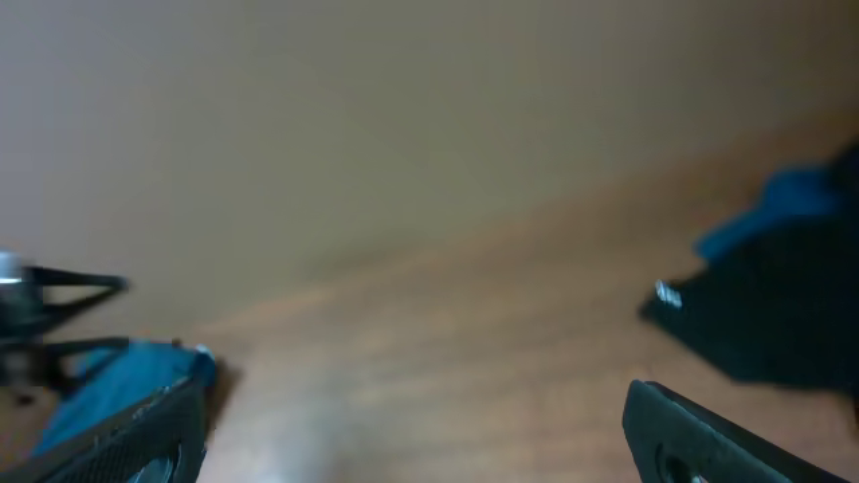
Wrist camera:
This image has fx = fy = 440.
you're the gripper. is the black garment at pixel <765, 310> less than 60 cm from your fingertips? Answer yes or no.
yes
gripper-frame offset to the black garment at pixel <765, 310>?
30.4 cm to the right / 14.7 cm down / 25.6 cm forward
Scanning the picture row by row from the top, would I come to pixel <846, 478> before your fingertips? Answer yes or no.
no
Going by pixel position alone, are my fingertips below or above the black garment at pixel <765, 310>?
below
